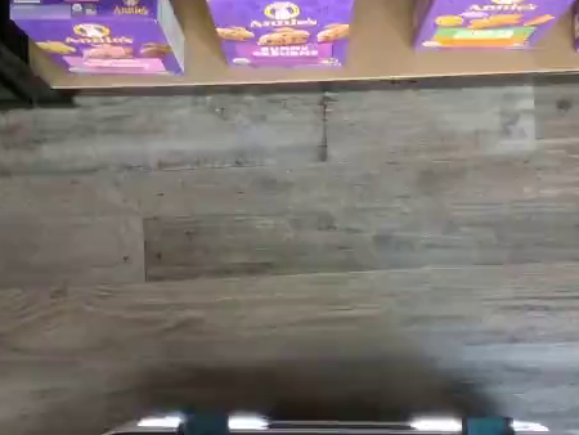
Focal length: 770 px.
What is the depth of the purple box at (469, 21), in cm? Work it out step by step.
Real size ≈ 14.0 cm
Edges: (421, 21), (555, 21)
Size in pixels = 555 - 421 = 134 px
Distance = focal length * real size / size in pixels = 770 * 14.0 / 134 = 80.4 cm
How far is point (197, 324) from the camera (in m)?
0.993
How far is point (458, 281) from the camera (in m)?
0.985
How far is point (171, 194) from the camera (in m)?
0.995
